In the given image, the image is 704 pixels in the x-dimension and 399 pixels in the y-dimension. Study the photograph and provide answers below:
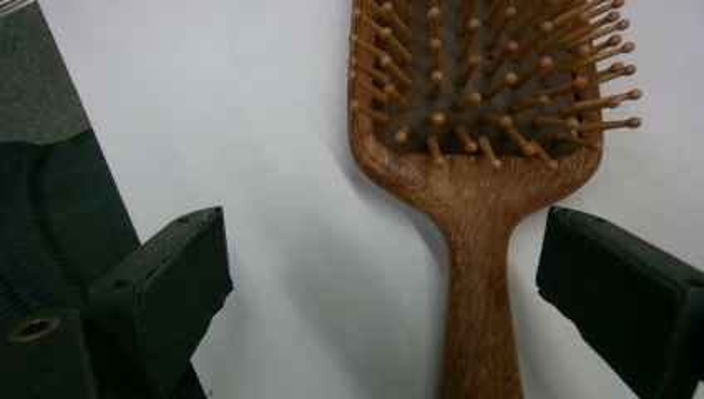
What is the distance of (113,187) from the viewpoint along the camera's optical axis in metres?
0.207

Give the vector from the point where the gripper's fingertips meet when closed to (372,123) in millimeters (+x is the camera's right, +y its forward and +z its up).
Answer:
(-2, 3, 30)

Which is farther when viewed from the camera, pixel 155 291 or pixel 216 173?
pixel 216 173

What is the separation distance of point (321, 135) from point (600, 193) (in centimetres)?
10.0

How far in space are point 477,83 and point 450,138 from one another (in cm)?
1.8

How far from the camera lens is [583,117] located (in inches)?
4.45

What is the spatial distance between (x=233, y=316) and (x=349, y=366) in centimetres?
4.1

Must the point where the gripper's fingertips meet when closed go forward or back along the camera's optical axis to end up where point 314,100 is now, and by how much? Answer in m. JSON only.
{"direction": "forward", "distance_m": 0.023}

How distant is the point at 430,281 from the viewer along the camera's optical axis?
0.119m

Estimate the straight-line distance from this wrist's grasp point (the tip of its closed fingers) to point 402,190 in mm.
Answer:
12

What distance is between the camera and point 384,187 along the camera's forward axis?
4.52 inches

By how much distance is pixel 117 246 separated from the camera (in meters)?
0.197

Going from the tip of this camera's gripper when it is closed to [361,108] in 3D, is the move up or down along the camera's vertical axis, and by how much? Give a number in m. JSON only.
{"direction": "up", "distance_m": 0.035}

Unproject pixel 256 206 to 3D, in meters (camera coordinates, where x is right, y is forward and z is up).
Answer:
(-0.033, 0.126, -0.003)

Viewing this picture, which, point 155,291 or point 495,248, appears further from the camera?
point 495,248

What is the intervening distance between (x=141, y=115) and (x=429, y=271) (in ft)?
0.391

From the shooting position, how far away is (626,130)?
0.427 feet

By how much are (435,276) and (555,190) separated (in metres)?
0.046

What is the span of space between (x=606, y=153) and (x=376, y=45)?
0.093 metres

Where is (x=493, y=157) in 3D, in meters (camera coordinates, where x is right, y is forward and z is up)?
(0.043, 0.108, 0.013)

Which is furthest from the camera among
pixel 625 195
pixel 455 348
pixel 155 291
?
pixel 625 195

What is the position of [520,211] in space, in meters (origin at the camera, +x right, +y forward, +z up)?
(0.052, 0.110, -0.004)

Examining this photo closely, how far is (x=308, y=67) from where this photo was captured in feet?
0.455

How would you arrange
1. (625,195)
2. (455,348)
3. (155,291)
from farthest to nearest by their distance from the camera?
(625,195) → (455,348) → (155,291)

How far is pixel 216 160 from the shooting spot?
5.12 inches

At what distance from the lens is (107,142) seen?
0.435ft

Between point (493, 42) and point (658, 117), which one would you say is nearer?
point (493, 42)
